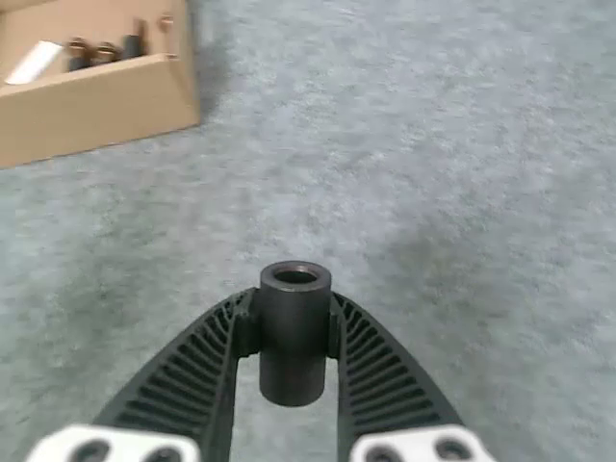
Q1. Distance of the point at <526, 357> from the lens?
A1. 24.8 centimeters

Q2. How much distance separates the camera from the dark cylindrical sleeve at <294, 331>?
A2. 12.3 centimeters

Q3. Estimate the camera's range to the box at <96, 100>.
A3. 28.9 centimeters

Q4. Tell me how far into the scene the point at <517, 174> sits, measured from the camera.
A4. 29.8 centimeters

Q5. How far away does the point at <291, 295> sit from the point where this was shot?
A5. 12.0 centimeters

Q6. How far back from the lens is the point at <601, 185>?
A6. 29.0 centimeters

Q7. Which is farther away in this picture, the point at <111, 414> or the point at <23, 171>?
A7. The point at <23, 171>

